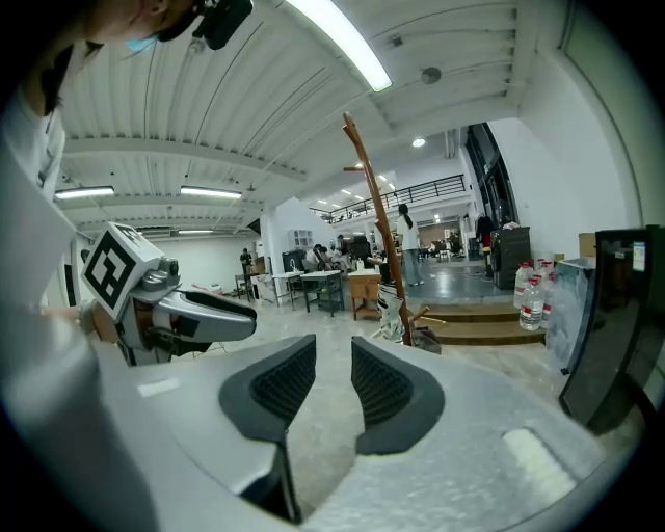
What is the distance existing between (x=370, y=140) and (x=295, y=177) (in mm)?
1510

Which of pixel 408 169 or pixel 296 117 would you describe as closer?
pixel 296 117

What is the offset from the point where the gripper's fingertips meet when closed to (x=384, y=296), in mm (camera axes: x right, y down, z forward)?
(172, 56, 379)

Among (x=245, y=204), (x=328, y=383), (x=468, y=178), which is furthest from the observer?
(x=468, y=178)

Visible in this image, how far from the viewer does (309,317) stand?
272.0cm

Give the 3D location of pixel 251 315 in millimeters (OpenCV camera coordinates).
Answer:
(-93, 60, 164)

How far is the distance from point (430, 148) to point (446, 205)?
93.63 inches

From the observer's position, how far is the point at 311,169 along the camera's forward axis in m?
2.795

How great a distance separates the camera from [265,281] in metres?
3.832

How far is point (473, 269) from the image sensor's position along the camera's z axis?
2.995 meters

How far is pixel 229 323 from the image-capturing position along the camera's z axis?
0.135 m

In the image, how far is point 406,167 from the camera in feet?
19.385

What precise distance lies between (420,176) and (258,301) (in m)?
7.631

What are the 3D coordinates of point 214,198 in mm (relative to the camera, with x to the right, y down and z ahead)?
(-2824, -1513, 3071)

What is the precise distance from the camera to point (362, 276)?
7.041 ft

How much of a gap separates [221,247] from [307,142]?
468.2 centimetres

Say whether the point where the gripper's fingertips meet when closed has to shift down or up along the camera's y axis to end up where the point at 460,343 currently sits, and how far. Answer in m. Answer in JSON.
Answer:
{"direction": "down", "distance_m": 0.762}

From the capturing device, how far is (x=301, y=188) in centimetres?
326.1

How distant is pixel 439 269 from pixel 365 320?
9.199 feet

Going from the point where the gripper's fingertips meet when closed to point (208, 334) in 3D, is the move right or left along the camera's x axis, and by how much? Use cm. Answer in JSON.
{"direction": "left", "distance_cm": 11.6}

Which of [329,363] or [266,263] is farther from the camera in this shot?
[266,263]

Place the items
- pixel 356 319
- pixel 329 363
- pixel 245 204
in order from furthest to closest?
pixel 245 204
pixel 356 319
pixel 329 363

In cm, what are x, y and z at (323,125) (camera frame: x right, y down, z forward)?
(-13.0, -181.1, 168.5)

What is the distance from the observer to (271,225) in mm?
3975

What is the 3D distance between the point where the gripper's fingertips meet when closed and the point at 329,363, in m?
1.640

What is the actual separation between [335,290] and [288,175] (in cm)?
230.0

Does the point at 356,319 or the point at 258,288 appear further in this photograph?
the point at 258,288
